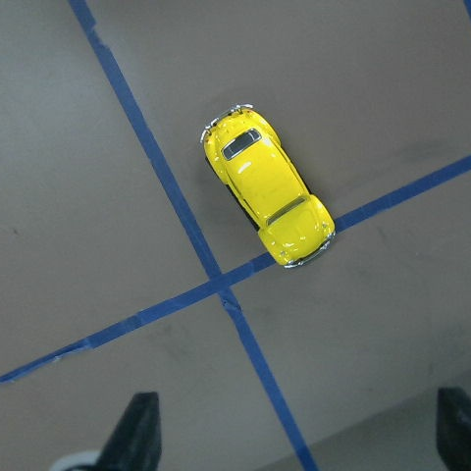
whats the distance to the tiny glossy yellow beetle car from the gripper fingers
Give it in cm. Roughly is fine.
15
